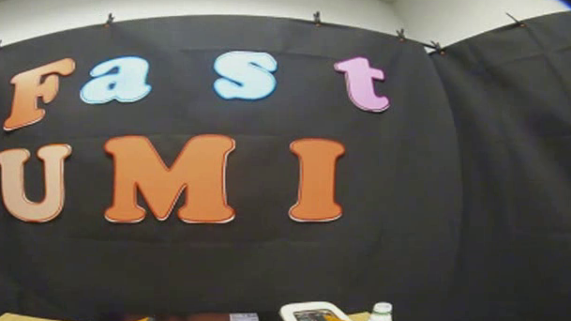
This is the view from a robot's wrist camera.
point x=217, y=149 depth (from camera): 934 millimetres.
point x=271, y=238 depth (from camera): 918 millimetres.
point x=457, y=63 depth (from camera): 1085 millimetres.
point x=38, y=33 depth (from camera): 1048 millimetres.
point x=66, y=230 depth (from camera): 784 millimetres.
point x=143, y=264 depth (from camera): 826 millimetres.
